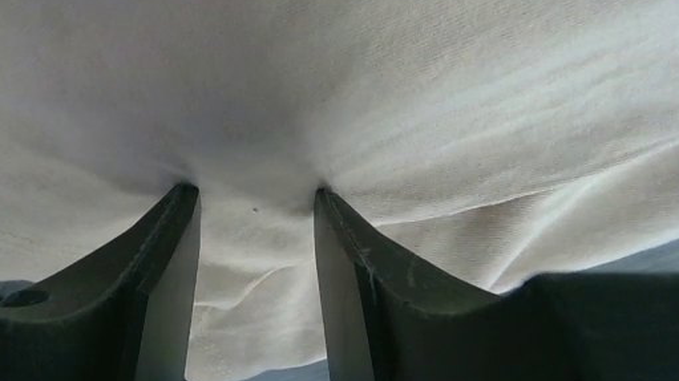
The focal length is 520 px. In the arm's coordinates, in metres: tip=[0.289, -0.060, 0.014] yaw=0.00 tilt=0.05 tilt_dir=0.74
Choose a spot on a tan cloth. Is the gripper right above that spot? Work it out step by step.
Tan cloth: at (423, 12)
Going straight down, the gripper lands at: (255, 198)
Gap right in the image: about 0.033 m
Gap up in the image: about 0.064 m
Image right, in the arm's axes = (cos(yaw), sin(yaw)) = (cos(0.00), sin(0.00)) = (1.000, 0.000)
Image up, in the arm's axes = (-sin(yaw), cos(yaw)) = (0.000, 1.000)
Move = gap right * image right + gap up * image up = 0.033 * (1.000, 0.000) + 0.064 * (0.000, 1.000) = (0.033, 0.064) m
New position = tip + move = (0.289, -0.060) + (0.033, 0.064) = (0.322, 0.004) m
Length of the move = sqrt(0.033^2 + 0.064^2) = 0.072 m
Lined up (within 0.02 m)? 0.072 >= 0.02, so no
